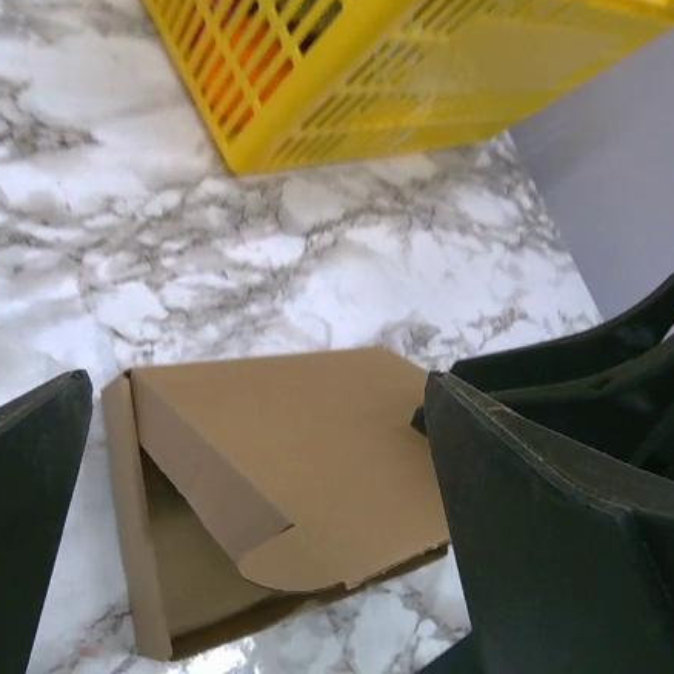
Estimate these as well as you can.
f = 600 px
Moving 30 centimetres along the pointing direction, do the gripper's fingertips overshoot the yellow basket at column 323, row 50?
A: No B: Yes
B

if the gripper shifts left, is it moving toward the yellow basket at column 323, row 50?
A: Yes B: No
B

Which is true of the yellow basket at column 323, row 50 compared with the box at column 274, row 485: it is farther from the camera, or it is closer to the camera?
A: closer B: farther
B

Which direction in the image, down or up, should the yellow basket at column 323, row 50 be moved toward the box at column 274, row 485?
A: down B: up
A

